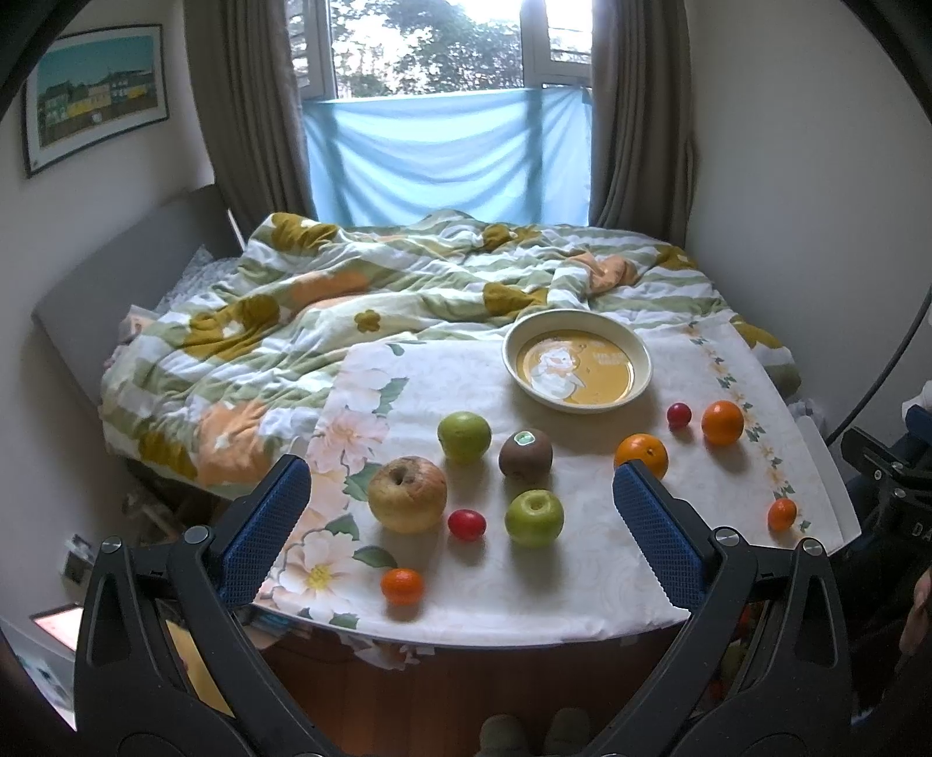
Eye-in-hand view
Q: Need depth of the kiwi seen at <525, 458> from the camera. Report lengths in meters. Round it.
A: 0.33 m
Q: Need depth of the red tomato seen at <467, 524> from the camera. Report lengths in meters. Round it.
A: 0.29 m
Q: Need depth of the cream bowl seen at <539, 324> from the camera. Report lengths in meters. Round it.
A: 0.52 m
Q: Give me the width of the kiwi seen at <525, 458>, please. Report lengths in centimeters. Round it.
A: 5 cm
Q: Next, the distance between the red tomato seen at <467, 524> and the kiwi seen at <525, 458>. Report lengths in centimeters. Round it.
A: 8 cm
